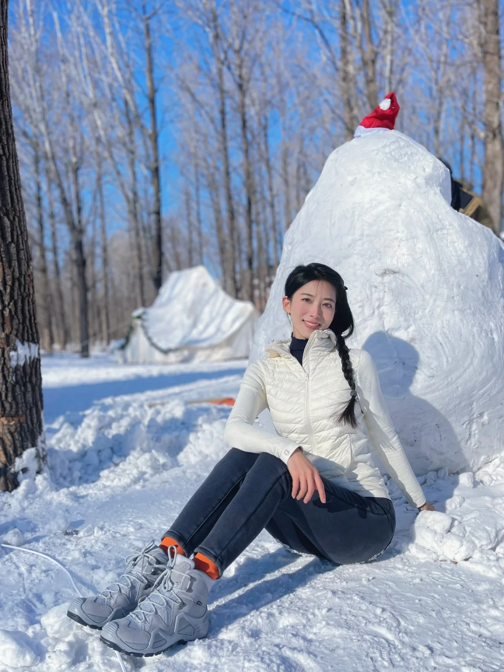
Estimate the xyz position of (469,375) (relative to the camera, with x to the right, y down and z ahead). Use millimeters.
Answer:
(1003, 182, 2357)

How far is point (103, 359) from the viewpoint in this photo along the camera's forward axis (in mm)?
13258

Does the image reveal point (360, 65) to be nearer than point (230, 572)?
No

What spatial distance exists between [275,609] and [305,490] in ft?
1.38

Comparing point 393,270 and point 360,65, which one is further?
point 360,65

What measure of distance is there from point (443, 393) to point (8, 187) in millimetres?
2399

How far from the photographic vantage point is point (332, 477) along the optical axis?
5.91ft

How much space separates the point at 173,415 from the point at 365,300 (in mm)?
2046

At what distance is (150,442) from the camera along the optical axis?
3363 millimetres

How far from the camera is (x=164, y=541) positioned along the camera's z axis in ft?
5.34

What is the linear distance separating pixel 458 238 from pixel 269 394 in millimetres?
1306

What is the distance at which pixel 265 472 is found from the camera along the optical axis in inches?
63.2

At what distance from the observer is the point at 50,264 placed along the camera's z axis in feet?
77.0

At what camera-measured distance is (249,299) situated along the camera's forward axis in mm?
15312

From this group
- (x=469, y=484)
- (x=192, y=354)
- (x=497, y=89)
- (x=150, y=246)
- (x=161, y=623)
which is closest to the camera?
(x=161, y=623)

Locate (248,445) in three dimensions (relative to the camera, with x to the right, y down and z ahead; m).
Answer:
(-0.01, 0.37, 1.71)

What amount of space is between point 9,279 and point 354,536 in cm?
208

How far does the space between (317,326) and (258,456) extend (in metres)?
0.53

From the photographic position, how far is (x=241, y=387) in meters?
1.91

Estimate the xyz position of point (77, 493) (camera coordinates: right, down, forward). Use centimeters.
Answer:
(-94, 84, 275)

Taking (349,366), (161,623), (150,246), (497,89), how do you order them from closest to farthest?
(161,623) < (349,366) < (497,89) < (150,246)

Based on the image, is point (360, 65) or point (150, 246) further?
point (150, 246)

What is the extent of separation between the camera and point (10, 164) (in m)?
2.68
